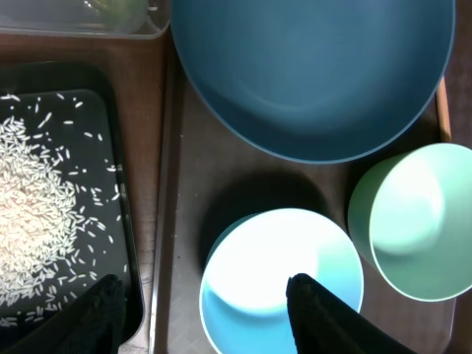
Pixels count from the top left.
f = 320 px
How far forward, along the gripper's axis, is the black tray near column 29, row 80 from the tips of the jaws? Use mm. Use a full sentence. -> Counting only the direction the gripper points, the black tray near column 29, row 80 is ahead of the jaw tips by 159 mm.
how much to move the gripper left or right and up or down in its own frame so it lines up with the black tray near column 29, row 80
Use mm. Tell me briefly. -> It's 122 mm to the left and 36 mm up.
